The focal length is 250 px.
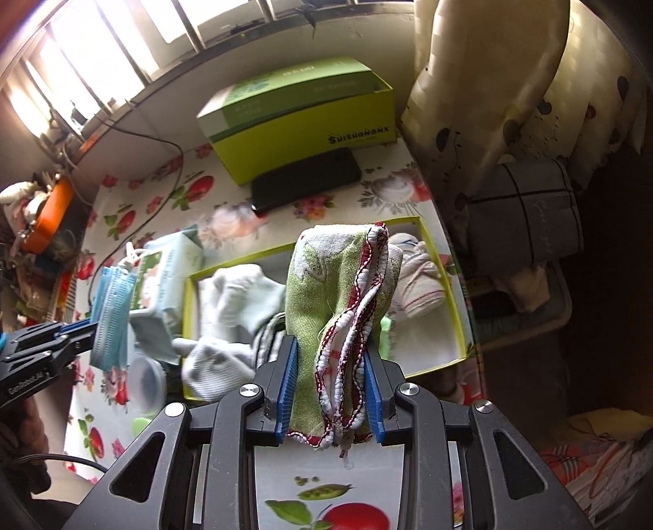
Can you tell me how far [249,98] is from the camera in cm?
25.5

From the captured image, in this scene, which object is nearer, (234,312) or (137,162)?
(234,312)

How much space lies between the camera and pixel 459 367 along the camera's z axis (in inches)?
8.08

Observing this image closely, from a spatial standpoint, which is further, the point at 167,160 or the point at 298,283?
the point at 167,160

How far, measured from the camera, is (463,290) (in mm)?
232

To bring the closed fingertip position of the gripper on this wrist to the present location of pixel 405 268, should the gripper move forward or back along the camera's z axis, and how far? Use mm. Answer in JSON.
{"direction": "forward", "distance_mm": 85}

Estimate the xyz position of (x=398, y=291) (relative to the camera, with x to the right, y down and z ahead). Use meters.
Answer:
(0.065, 0.013, 0.219)

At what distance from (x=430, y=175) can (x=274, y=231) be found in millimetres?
281

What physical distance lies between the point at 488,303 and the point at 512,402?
34.3cm

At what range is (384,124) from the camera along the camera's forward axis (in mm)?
322

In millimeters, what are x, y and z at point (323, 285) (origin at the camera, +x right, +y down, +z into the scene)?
(-1, 4, 121)

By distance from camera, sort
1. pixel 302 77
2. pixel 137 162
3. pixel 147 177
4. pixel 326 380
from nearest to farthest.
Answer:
pixel 326 380, pixel 302 77, pixel 137 162, pixel 147 177

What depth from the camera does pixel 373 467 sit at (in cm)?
18.6

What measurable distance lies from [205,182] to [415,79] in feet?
1.385

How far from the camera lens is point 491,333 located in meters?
0.473

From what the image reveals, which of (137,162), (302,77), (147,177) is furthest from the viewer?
(147,177)

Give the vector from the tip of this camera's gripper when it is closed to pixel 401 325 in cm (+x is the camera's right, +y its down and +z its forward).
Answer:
(7.2, 1.1, 10.2)

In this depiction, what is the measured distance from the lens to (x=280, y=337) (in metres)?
0.223

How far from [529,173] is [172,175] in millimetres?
830

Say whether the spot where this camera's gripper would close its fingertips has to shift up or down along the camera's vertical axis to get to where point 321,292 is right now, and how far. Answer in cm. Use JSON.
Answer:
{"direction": "up", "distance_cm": 2.9}

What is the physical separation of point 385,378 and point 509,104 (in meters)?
0.383

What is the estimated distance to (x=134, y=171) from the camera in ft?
1.586

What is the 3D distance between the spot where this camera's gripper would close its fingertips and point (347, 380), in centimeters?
3.3

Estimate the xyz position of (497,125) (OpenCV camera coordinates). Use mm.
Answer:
(247, -217, 248)

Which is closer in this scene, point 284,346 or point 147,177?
point 284,346

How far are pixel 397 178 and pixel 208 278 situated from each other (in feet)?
0.921

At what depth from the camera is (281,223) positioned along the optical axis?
328mm
